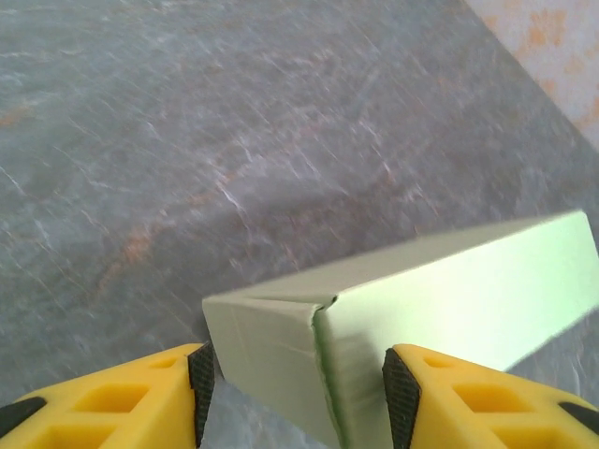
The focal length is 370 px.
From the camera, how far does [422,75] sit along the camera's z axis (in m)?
0.392

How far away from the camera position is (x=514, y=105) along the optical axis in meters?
0.445

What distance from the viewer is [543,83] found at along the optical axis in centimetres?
54.7

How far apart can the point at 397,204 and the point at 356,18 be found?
0.238 meters

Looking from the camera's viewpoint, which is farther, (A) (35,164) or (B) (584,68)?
(B) (584,68)

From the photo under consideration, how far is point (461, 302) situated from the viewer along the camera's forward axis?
0.119m

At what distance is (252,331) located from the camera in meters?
0.130

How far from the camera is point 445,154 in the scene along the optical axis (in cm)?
33.8

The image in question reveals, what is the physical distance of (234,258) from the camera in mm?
209

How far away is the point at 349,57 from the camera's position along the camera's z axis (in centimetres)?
35.4

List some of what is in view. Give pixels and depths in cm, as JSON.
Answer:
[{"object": "paper box", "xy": [449, 290], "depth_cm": 11.7}]

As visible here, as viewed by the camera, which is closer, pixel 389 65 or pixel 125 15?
pixel 125 15

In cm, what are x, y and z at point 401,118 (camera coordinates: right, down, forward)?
(9.9, -9.9, 33.9)

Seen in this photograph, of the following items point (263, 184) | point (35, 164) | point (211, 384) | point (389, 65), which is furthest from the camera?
point (389, 65)

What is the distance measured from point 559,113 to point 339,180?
0.402 m

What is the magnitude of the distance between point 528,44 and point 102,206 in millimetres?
635

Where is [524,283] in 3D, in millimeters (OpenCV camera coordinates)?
(86, 22, 136)

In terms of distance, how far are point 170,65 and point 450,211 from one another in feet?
0.796
